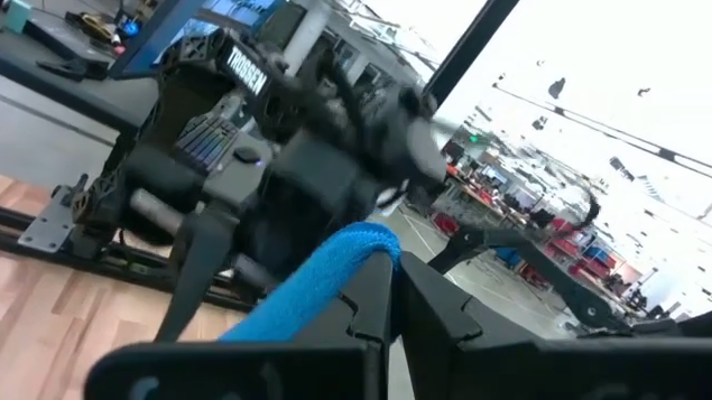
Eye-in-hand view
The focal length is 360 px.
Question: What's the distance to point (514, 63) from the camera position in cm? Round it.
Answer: 432 cm

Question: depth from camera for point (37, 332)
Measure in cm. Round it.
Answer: 48 cm

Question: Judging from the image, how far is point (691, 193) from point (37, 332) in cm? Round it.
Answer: 514 cm

